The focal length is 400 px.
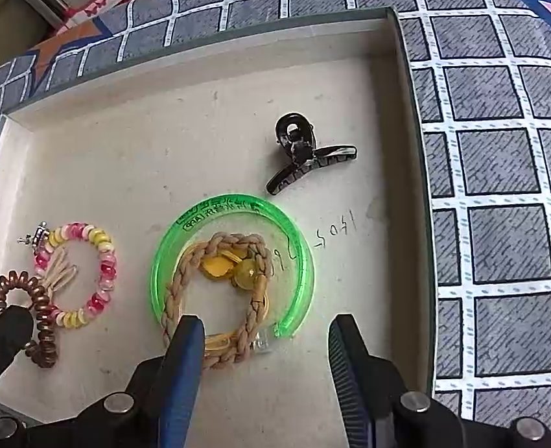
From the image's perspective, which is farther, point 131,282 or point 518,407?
point 131,282

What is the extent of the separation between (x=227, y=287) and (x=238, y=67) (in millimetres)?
123

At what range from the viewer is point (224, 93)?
0.221 meters

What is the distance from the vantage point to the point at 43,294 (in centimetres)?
20.2

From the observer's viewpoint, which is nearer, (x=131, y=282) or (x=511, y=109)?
(x=511, y=109)

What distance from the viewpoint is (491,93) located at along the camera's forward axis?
17.4 cm

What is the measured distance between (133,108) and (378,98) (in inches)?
6.09

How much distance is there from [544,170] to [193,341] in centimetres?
16.7

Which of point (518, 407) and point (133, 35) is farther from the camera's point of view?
point (133, 35)

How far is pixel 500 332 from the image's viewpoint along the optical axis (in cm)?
14.4

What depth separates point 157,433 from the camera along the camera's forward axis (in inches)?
2.81

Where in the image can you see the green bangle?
[232, 207]

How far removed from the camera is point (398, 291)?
0.524 feet

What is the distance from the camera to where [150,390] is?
8.3cm

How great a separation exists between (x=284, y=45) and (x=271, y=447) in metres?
0.198

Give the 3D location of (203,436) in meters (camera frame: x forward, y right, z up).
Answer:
(0.168, -0.034, -0.100)

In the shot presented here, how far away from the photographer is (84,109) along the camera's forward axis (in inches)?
9.95

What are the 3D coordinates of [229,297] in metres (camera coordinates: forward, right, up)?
(0.182, -0.021, -0.034)
